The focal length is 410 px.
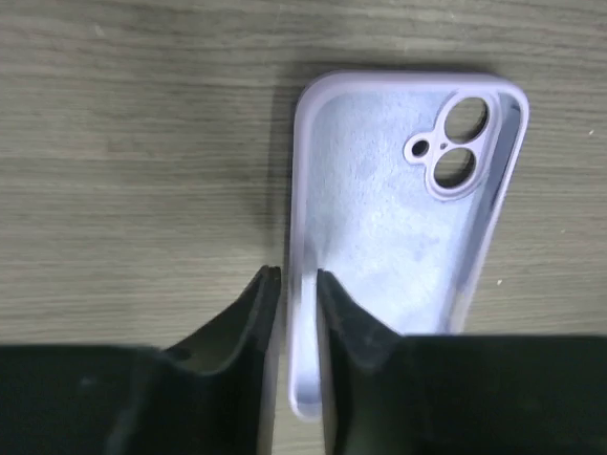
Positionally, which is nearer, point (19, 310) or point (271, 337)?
point (271, 337)

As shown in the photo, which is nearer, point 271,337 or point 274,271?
point 271,337

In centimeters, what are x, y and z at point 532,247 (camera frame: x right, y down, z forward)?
(10.5, 0.9, 18.7)

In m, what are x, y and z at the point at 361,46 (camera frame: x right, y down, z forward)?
(0.017, -0.053, 0.121)

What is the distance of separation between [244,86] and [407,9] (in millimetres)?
52

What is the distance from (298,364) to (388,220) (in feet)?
0.285

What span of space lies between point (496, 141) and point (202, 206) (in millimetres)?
107

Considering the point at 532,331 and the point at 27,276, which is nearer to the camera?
the point at 27,276

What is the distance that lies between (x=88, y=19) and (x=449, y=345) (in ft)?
0.386

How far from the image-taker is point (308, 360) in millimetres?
201

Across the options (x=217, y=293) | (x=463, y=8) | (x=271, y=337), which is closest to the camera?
(x=271, y=337)

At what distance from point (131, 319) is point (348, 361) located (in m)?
0.135

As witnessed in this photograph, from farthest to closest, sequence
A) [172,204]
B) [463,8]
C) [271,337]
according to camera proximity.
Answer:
[172,204] > [463,8] > [271,337]

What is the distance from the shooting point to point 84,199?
0.137 m

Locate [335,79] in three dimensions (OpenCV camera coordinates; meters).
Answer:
(0.010, -0.044, 0.122)

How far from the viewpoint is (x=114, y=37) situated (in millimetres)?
109

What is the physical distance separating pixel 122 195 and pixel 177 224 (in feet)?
0.070

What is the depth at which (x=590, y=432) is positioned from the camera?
0.030 m

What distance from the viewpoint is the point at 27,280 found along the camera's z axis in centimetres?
15.3

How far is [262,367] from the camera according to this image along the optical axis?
0.254 ft

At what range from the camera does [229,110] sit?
12.6cm

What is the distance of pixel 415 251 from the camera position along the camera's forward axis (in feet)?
0.555

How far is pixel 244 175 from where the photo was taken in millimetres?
141
